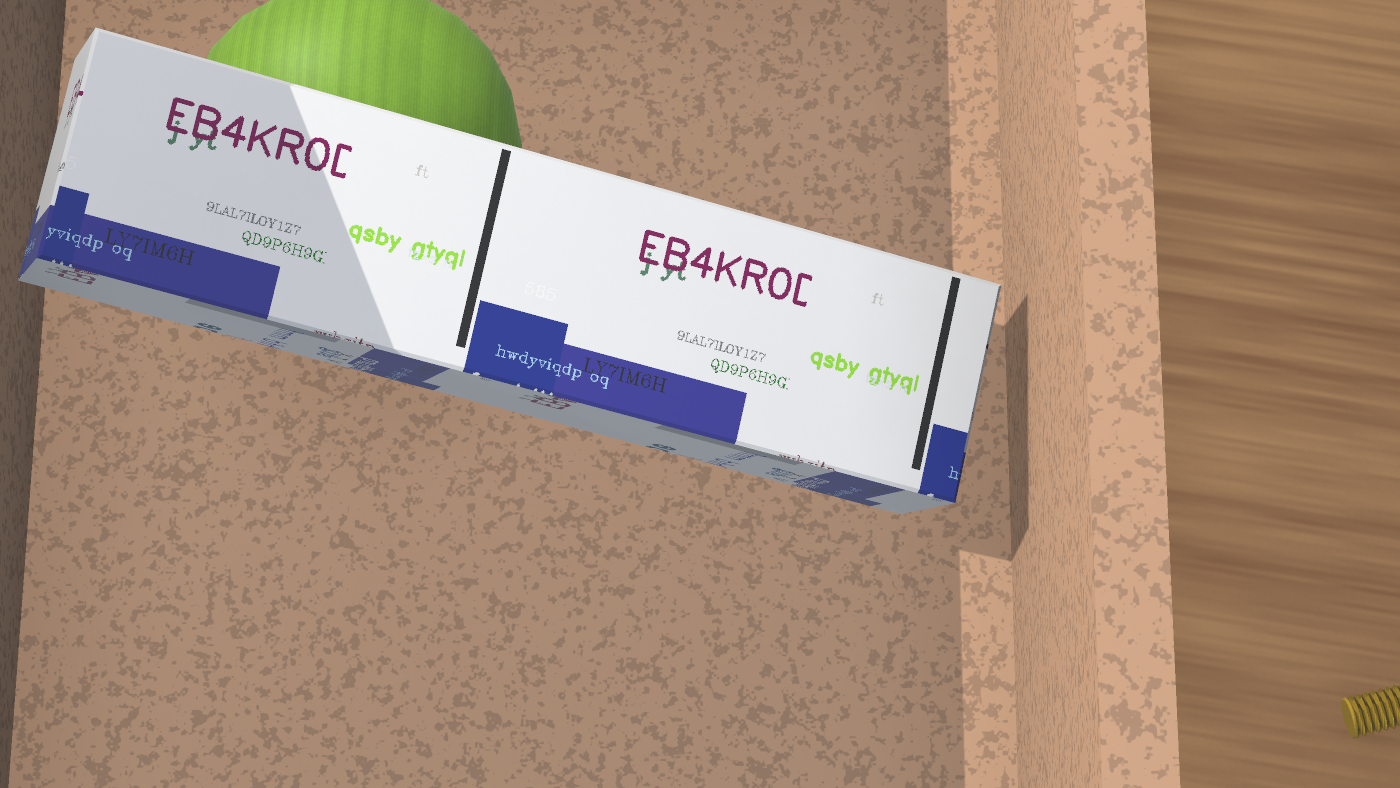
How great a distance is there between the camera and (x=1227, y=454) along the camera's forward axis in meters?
0.88

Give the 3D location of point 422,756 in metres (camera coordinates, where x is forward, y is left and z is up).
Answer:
(0.852, 0.064, -0.084)

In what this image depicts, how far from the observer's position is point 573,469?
87.7 cm

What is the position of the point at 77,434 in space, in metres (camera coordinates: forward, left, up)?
(0.883, 0.150, -0.010)

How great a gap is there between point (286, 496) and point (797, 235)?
0.16 metres

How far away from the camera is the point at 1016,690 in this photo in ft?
2.79

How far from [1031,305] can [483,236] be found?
120mm

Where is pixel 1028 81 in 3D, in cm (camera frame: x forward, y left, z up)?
(79.9, -7.1, 6.8)

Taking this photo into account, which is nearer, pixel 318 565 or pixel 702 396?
pixel 702 396

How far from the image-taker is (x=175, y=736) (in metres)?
0.85

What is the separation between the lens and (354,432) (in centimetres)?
88.1

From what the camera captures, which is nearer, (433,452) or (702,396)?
(702,396)

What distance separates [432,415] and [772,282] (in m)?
0.13

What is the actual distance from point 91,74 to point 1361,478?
320 mm

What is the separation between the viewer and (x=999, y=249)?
89.5 centimetres

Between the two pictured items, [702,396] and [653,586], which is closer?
[702,396]

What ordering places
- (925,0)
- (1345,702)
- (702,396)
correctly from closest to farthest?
(702,396) < (1345,702) < (925,0)

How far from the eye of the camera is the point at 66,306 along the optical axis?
895 millimetres

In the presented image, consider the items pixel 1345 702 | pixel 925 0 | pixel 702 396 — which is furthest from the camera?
pixel 925 0

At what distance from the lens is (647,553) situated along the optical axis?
0.87 metres

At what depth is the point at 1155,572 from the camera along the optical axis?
636mm

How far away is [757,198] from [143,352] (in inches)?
6.07

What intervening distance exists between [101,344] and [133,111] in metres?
0.15
